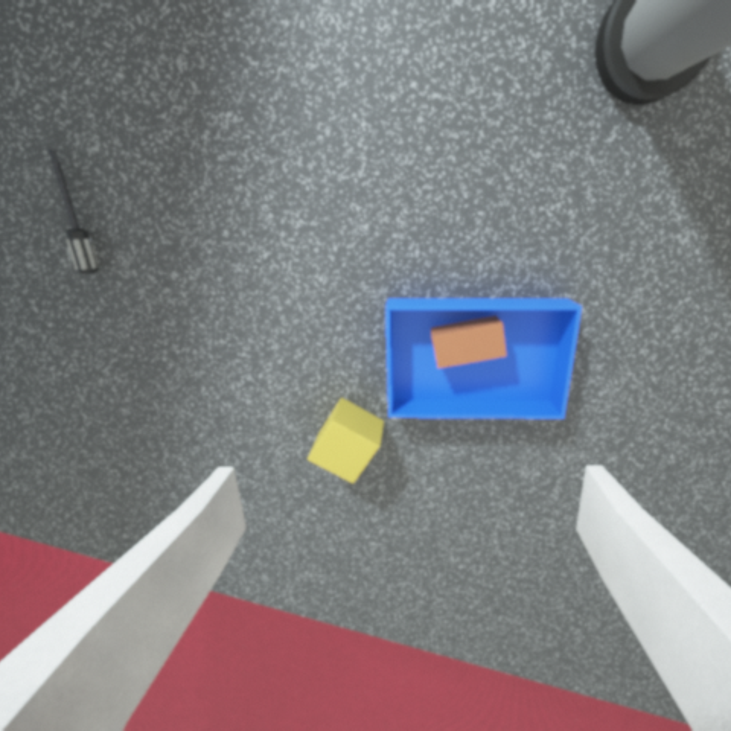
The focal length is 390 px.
what is distance of the surface at (277, 497) to the camera
[millimeters] Digits only.
505
Is the block at (468, 341) located on the left relative to the gripper in this image?
No.
distance left right from fingers to the tray at (489, 381)? [millimeters] Digits only. Use signs: + is right.
+84
In the left-right direction, how far is the cube at (347, 440) from the fingers? [millimeters] Digits only. Use signs: + is right.
-68
How far are the fingers' ends from the screwdriver at (75, 233)? [millimeters] Digits only.
441
Which is closest to the gripper fingers — the surface at (658, 165) or the surface at (520, 284)?
surface at (520, 284)
How deep is the cube at (347, 440) relative to the fingertips, in the gripper's pointing direction? [millimeters] Digits only.
252
Does the surface at (277, 497) appear on the left or right relative to the tool tip?
left
